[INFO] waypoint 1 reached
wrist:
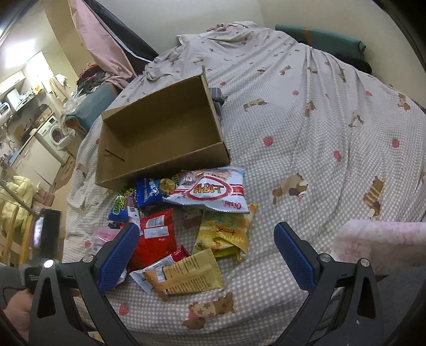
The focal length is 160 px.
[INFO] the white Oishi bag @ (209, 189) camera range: 0.220 m
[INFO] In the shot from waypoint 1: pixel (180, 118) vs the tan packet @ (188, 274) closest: The tan packet @ (188, 274)
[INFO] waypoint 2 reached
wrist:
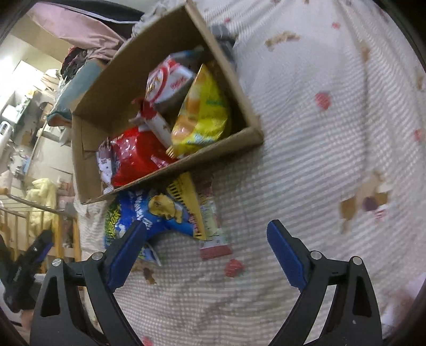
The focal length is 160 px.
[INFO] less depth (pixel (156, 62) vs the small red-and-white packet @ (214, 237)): The small red-and-white packet @ (214, 237)
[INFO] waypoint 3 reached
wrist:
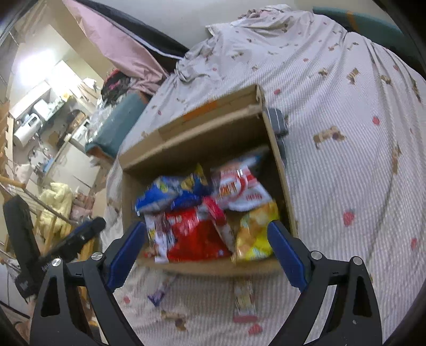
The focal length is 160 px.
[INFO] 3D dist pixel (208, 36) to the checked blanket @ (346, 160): 1.441 m
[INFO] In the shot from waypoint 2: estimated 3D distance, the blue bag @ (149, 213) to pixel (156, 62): 0.219 m
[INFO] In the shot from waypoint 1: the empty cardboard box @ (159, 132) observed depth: 0.401 m
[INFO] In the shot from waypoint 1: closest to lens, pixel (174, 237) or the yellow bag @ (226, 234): The yellow bag @ (226, 234)
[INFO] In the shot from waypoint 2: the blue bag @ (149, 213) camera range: 0.162 m
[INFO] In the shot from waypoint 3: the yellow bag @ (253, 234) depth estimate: 0.181 m
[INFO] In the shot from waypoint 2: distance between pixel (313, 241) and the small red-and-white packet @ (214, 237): 0.102 m
